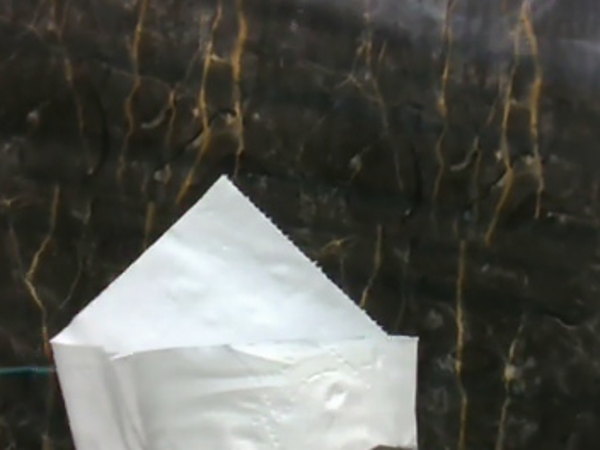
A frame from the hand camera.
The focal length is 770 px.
Q1. Estimate the distance from the camera to point (24, 440).
A) 310 mm
B) 98 mm
C) 175 mm
A1. A

Q2. Kindly provide the distance between point (24, 440) and point (11, 351).
A) 67 mm
B) 36 mm
A2. B

Q3. how about point (29, 287), is it farther than 100 mm from the camera
A) Yes
B) No
A3. A

